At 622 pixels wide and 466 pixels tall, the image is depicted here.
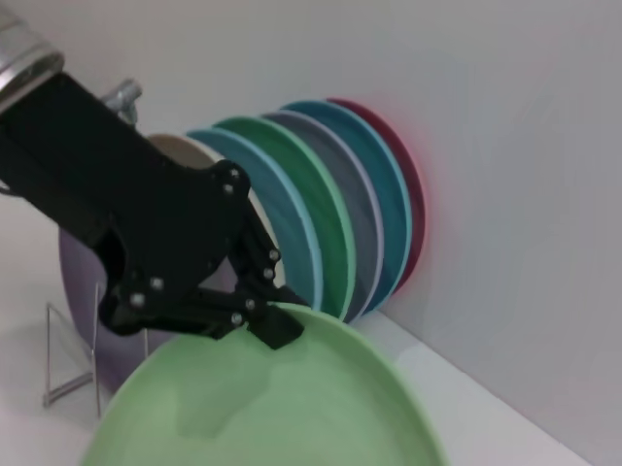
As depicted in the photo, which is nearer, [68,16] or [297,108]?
[297,108]

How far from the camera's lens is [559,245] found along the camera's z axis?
0.43m

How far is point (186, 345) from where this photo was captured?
0.30m

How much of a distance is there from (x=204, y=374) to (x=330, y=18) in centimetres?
34.2

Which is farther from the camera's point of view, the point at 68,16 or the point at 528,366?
the point at 68,16

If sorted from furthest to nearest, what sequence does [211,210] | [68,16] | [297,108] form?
[68,16]
[297,108]
[211,210]

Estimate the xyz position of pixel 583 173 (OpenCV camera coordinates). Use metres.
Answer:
(0.181, -0.042, 0.404)

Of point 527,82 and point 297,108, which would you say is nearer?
point 527,82

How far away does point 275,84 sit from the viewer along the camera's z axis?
58.5 cm

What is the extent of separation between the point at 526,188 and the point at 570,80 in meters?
0.08

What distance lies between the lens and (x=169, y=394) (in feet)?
0.98

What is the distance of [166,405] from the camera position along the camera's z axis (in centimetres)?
29.6

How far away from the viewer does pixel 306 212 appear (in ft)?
1.29

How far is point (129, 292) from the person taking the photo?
0.703ft

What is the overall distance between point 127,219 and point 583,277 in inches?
13.27

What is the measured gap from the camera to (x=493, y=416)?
496 mm

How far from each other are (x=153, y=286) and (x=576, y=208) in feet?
1.03

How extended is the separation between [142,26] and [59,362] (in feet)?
1.41

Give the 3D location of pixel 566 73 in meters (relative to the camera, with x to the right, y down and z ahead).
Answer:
(0.164, -0.106, 0.391)

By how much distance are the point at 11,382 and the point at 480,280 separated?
0.37 metres

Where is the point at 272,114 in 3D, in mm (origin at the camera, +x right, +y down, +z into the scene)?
(-37, -98, 478)

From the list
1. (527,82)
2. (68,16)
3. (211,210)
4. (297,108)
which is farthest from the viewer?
(68,16)

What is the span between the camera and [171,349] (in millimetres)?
299
